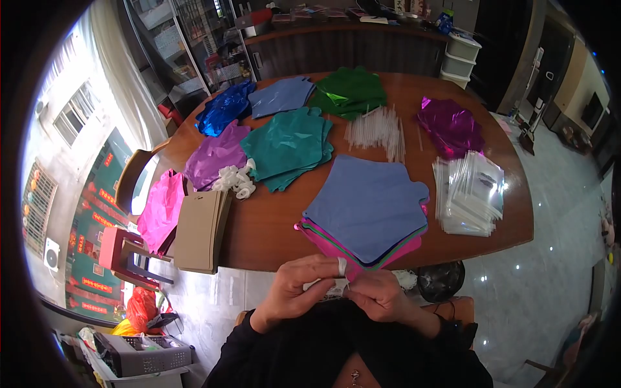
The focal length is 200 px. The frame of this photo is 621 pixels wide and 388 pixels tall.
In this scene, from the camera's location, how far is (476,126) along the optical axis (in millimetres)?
502

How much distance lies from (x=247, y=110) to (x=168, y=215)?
423 millimetres

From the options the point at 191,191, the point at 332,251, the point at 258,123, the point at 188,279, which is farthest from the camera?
the point at 188,279

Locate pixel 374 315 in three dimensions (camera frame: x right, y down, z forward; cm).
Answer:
(6.8, 16.5, 23.6)

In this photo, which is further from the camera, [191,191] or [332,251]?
[191,191]

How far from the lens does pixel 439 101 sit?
22.23 inches

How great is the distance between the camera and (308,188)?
1.435 ft

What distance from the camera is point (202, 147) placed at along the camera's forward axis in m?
0.533

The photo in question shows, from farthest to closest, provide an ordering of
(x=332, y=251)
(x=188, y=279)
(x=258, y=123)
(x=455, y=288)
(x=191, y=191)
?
(x=188, y=279) > (x=455, y=288) > (x=258, y=123) > (x=191, y=191) > (x=332, y=251)

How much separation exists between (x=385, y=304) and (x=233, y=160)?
485mm

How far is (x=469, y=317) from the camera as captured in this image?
510mm

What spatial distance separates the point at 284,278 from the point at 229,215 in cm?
26.9

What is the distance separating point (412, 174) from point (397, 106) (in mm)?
267

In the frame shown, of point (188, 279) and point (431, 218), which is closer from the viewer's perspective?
point (431, 218)

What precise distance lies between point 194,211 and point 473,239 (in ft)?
2.100

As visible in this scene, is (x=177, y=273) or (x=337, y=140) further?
(x=177, y=273)

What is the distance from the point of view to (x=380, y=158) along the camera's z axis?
0.460m

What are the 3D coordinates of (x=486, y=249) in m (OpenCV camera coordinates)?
(0.375, 0.122, 0.338)

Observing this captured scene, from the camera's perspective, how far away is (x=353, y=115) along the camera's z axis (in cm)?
52.7

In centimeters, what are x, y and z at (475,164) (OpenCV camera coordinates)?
(41.4, -9.1, 42.8)

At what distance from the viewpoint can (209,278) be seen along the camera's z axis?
3.620ft

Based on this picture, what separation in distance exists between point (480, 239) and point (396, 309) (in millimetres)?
281

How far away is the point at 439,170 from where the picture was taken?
1.419ft
